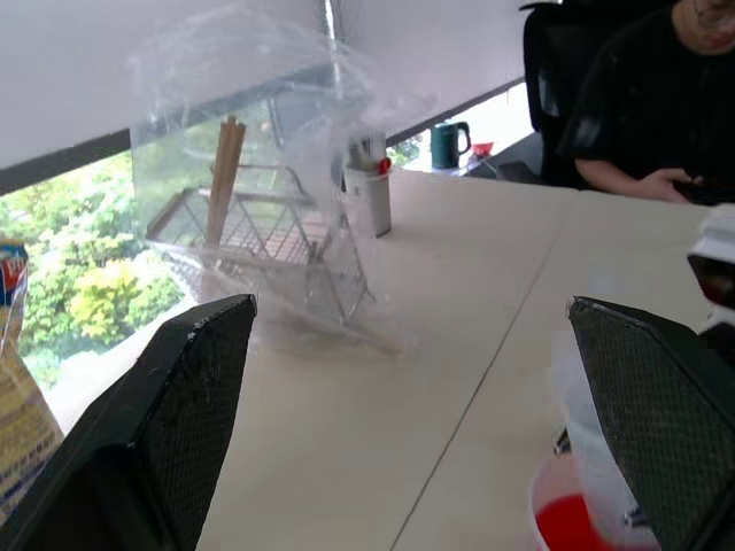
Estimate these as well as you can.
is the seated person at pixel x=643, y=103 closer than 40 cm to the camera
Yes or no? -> No.
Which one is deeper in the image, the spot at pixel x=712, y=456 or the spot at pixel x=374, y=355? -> The spot at pixel x=374, y=355.
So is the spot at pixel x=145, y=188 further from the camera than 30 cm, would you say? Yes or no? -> Yes.
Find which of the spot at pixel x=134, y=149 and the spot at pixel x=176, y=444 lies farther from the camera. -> The spot at pixel x=134, y=149.
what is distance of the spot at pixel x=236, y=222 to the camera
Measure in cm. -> About 41 cm.
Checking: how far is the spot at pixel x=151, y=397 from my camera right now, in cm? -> About 6 cm.
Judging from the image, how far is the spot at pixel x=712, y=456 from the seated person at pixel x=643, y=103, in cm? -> About 110 cm.
